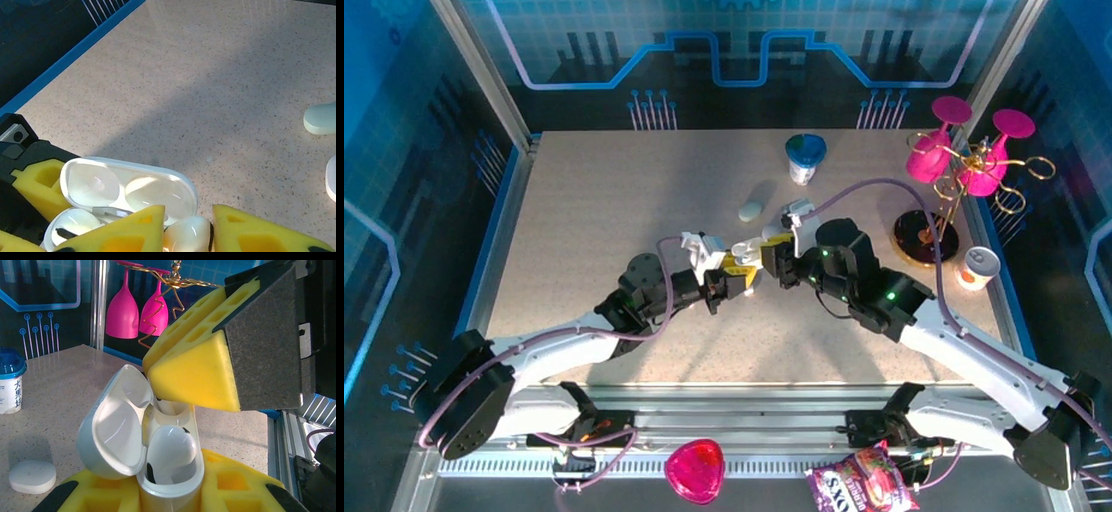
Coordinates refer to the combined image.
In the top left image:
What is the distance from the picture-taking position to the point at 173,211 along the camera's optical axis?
0.327 feet

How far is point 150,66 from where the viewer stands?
22.64 inches

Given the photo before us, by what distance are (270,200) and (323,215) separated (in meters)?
0.061

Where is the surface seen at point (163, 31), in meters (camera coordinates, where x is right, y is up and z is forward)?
(-0.010, 0.228, 0.641)

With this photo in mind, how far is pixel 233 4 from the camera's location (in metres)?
0.622

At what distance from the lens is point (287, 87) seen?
0.431 metres

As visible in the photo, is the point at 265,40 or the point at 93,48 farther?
the point at 93,48

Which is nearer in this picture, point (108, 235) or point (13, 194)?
point (108, 235)

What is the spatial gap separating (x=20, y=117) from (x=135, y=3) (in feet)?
2.436

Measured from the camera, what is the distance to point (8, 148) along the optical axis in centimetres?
13.6

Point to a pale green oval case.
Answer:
(328, 118)

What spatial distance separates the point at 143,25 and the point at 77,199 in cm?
64.3

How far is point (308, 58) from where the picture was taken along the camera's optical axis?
0.452 meters

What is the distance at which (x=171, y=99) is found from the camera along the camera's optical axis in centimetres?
49.8

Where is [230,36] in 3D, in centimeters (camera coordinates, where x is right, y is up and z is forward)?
(13.1, 18.8, 55.2)

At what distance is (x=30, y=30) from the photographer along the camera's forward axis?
2.152ft

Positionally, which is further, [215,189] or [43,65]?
[43,65]

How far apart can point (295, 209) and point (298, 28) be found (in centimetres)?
36.3
